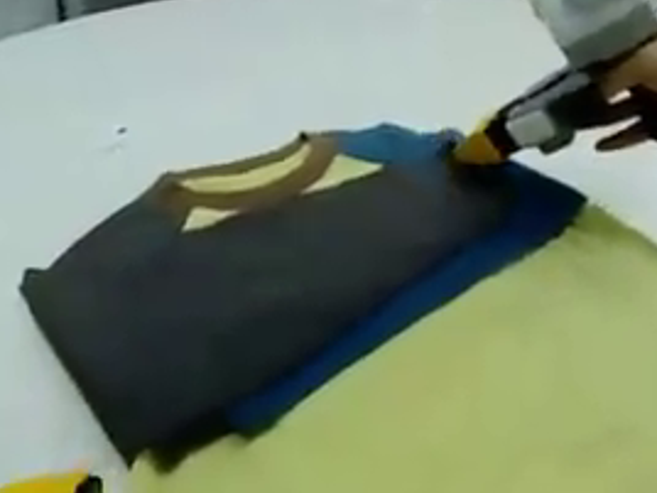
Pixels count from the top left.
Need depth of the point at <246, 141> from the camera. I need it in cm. around 41.8 cm
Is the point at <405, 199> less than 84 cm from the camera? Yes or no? yes
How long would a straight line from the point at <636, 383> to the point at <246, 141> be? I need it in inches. around 13.1 in
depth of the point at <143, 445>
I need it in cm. around 18.5 cm
